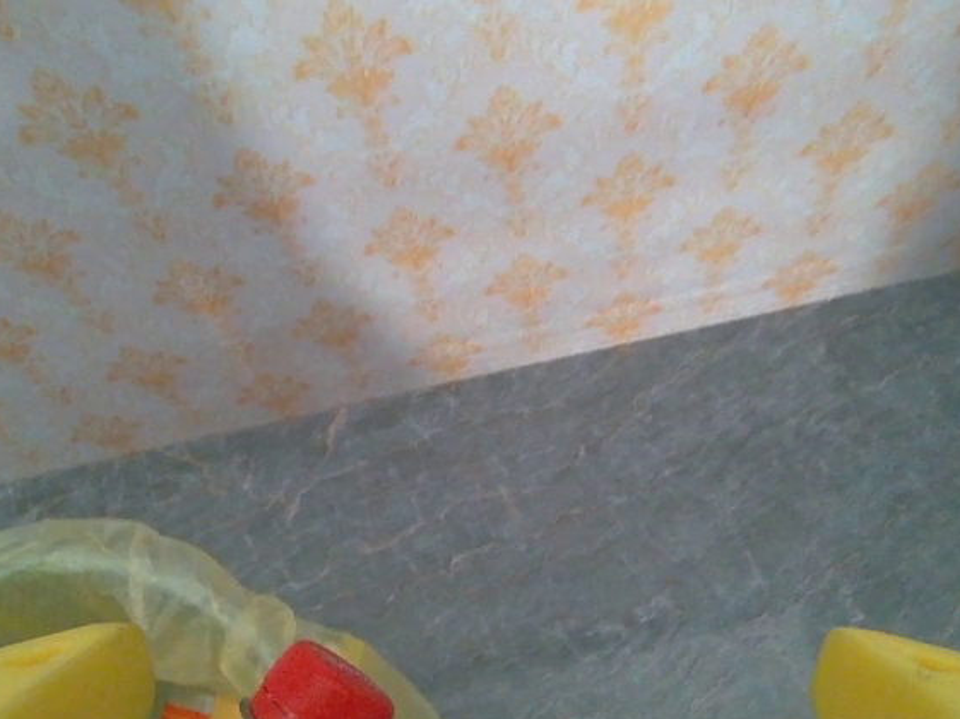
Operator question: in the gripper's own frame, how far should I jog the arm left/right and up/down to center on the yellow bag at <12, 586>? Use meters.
It's 0.150 meters to the left and 0.072 meters down.
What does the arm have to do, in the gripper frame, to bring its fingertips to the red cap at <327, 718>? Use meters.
Using the gripper's own axes, the move from the fingertips to the red cap at <327, 718> is 0.035 meters to the left, 0.059 meters down and 0.037 meters forward.
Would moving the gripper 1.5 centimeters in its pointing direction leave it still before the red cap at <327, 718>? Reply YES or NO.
YES.
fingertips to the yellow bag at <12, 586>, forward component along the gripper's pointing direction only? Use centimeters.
9.6 centimeters from the fingertips.
